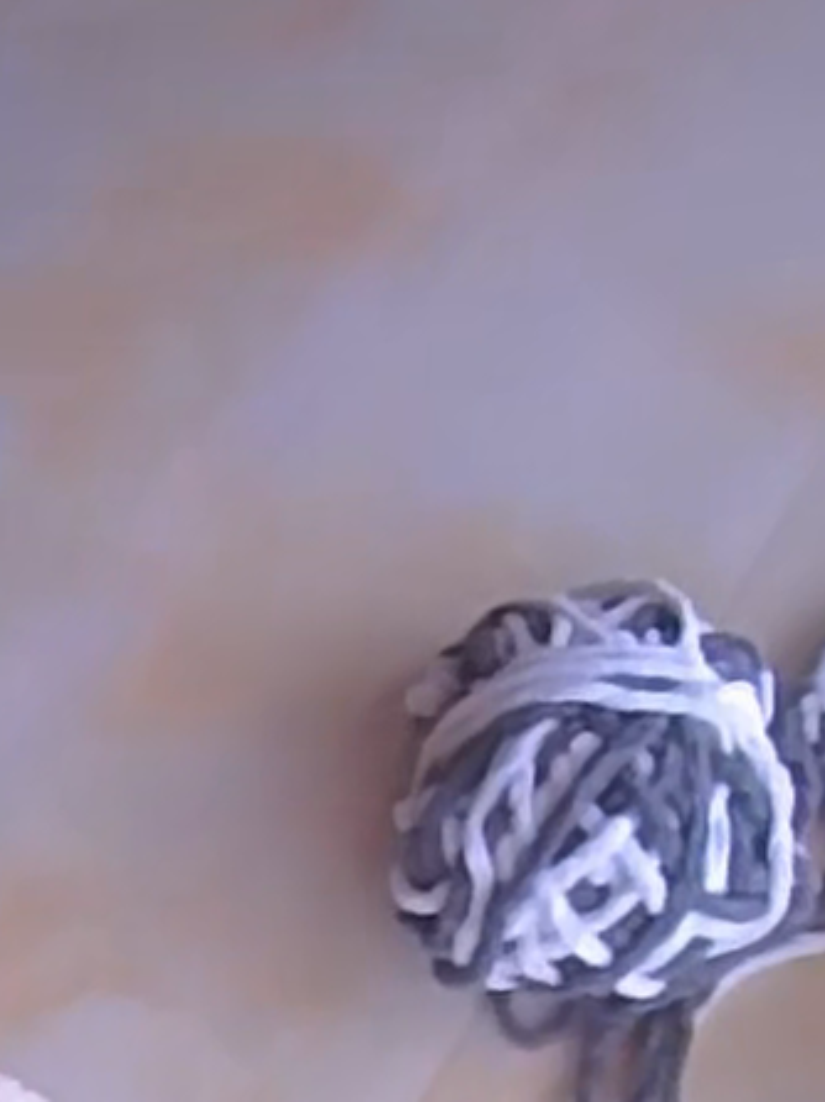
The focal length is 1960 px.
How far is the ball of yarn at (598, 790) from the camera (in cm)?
67.3
